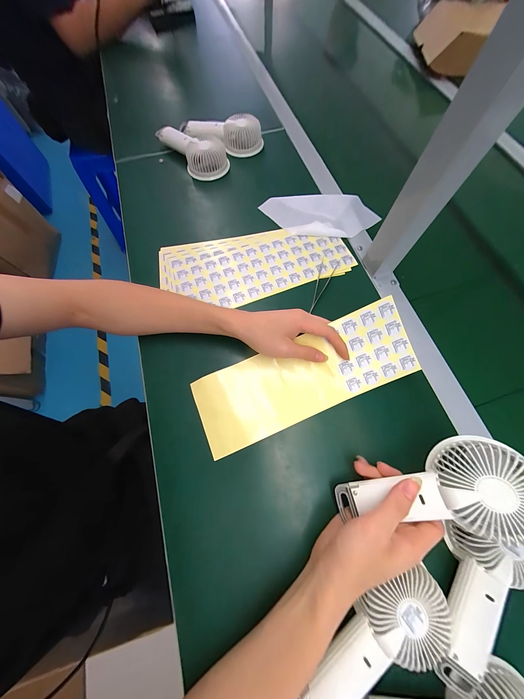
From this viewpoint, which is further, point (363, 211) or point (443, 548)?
point (363, 211)

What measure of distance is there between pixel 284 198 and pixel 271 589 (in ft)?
1.97

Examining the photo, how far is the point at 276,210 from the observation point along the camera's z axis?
0.46 meters

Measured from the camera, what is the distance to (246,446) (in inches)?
11.76

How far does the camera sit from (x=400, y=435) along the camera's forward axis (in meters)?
0.28

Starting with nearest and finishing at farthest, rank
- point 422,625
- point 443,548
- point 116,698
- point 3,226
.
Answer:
point 422,625 < point 443,548 < point 116,698 < point 3,226

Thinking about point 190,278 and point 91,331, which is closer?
point 190,278

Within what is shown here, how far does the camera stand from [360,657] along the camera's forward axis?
209 mm

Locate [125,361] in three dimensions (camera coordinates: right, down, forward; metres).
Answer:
(-0.687, 0.062, 1.145)

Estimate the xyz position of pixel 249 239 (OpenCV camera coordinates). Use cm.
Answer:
(-2.4, -20.4, 42.1)

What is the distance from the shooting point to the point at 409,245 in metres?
0.34

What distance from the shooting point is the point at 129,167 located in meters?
0.52

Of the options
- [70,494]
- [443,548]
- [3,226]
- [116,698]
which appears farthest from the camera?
[3,226]

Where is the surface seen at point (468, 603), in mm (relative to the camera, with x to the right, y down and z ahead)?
(203, 250, 224)

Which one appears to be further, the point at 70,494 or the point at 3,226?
the point at 3,226

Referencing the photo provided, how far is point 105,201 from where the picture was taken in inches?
41.90

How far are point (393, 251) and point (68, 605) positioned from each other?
25.16 inches

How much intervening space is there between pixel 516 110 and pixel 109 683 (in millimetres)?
998

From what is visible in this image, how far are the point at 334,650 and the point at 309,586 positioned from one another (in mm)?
62

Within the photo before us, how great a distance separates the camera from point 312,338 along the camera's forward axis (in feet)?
1.04

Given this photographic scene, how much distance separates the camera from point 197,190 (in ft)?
1.57

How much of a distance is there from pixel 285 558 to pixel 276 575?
18mm
